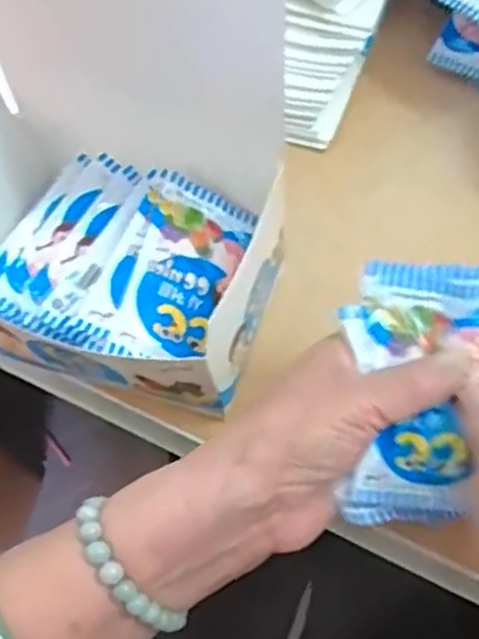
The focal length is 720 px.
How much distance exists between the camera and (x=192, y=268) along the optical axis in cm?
38.5

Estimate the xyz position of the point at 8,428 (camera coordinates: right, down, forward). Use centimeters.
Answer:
(-37.2, 18.5, 122.4)

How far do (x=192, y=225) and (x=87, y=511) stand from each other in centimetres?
16.2

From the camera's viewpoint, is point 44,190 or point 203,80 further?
point 44,190

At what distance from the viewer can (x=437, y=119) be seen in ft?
1.589

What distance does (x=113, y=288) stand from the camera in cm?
37.5

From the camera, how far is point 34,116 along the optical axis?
1.347 ft

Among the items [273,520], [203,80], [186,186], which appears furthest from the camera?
[186,186]

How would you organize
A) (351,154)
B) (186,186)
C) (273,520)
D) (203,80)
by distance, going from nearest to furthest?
(273,520)
(203,80)
(186,186)
(351,154)

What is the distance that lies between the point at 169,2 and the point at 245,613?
0.429m

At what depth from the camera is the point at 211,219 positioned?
1.311 ft

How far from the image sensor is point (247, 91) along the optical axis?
13.93 inches

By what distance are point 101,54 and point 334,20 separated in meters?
0.167

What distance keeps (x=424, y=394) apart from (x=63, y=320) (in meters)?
0.181

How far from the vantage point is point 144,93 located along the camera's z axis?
15.29 inches

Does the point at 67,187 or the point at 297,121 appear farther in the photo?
the point at 297,121

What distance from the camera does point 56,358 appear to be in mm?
372

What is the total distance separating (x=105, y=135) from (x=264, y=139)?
9.6 centimetres

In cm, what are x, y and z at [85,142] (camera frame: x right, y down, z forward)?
(-7.9, -8.9, 42.2)

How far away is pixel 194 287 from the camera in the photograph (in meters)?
0.381

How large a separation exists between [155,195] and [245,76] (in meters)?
0.080

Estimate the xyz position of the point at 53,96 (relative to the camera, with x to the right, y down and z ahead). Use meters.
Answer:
(-0.090, -0.106, 0.402)

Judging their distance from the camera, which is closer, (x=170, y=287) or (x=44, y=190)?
(x=170, y=287)
